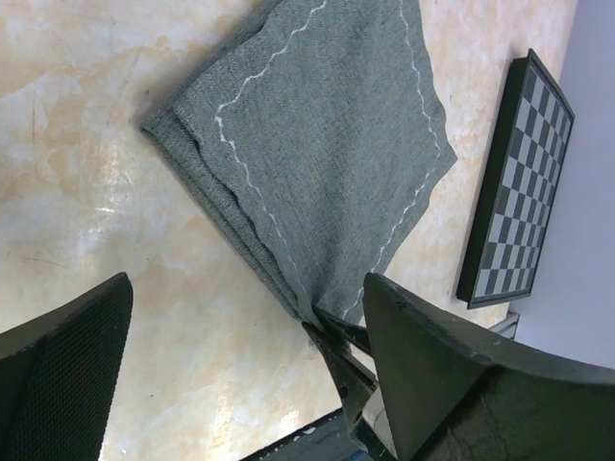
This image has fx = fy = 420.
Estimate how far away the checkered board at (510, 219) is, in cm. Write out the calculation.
True span ≈ 31.4 cm
Edges: (490, 303), (547, 71)
Span in the image = √((547 - 490)² + (303 - 71)²) = 239 px
Distance from the camera = focal length · true span / span in the image = 420 · 31.4 / 239 = 55.2 cm
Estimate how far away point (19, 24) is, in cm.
15.9
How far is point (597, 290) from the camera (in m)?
0.678
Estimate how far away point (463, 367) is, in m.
0.079
